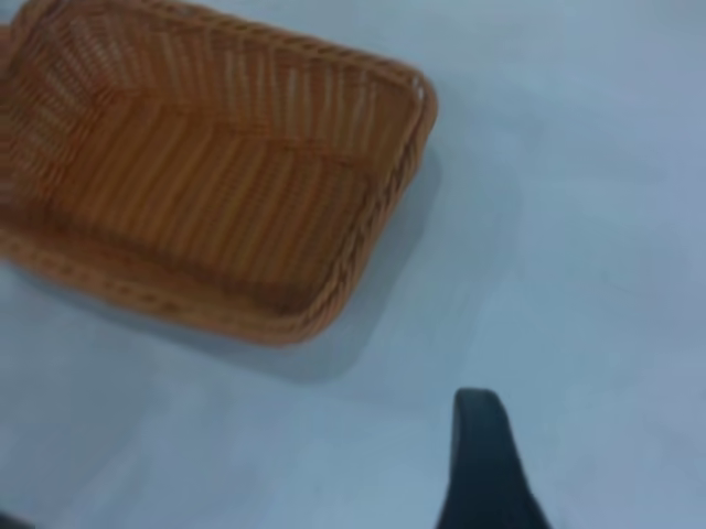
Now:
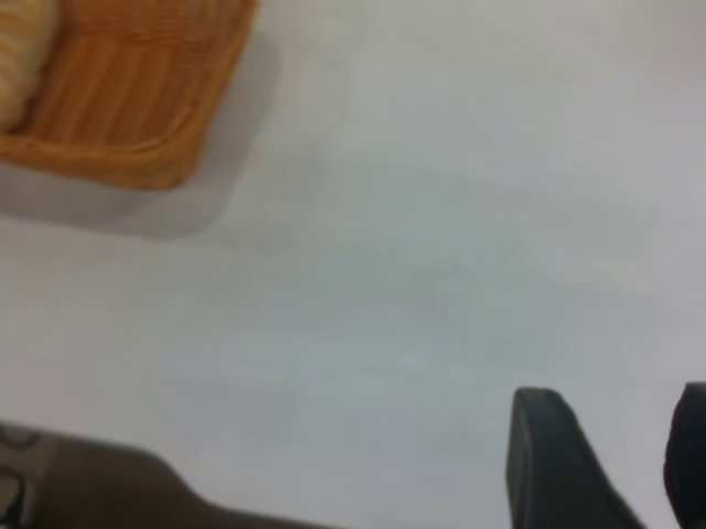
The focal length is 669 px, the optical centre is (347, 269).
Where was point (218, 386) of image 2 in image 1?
out of view
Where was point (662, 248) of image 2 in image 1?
out of view
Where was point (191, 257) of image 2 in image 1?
[321, 410]
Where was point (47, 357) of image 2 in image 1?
[164, 505]
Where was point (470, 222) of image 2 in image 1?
[648, 417]
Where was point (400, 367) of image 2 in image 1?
out of view
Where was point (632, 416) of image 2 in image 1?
out of view
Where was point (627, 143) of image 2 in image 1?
out of view
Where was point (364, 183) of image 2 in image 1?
[523, 346]
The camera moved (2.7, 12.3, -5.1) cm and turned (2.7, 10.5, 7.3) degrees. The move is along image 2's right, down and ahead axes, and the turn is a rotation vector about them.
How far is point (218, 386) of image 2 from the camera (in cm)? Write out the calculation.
Match in image 1: out of view, so can't triangulate
Depth ≈ 42.2 cm
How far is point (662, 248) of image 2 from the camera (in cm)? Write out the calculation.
Match in image 1: out of view, so can't triangulate
Depth ≈ 47.1 cm
